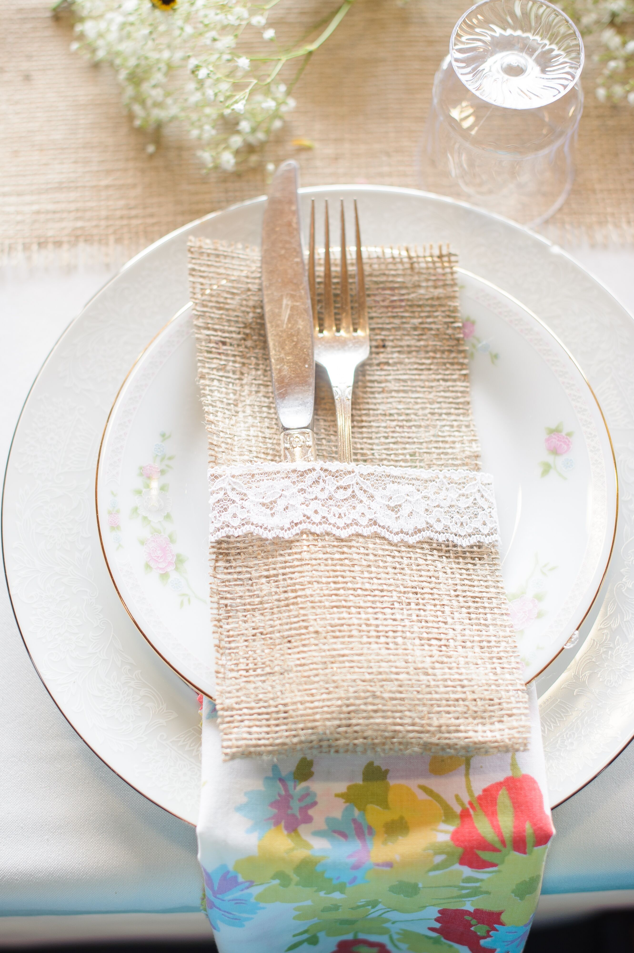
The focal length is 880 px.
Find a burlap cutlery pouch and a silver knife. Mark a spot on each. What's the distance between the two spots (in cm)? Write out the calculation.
Burlap cutlery pouch: at (353, 590), depth ≈ 32.1 cm
Silver knife: at (288, 315), depth ≈ 36.2 cm
Difference across the image ≈ 11.1 cm
Depth difference = 36.2 - 32.1 = 4.1 cm
Distance = √(difference across the image² + depth difference²) = √(11.1² + 4.1²) = 11.8 cm
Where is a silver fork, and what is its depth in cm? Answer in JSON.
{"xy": [346, 337], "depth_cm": 36.9}
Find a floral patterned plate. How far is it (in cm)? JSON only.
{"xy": [516, 451], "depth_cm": 37.8}
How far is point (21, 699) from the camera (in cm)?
37.5
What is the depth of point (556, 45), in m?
0.415
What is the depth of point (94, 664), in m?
0.352
